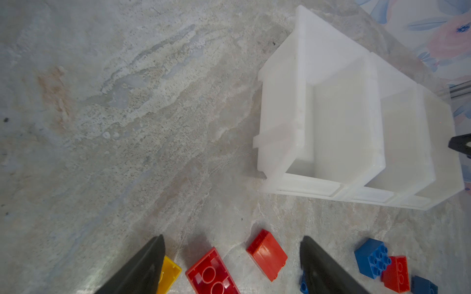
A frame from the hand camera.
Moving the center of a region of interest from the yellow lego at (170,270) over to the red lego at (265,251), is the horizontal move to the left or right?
right
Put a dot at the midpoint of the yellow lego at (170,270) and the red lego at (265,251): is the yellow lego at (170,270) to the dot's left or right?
left
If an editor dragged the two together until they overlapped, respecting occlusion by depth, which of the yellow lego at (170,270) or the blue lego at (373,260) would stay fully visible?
the yellow lego
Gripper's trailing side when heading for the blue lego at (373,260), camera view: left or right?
left
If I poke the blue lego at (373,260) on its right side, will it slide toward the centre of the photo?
yes
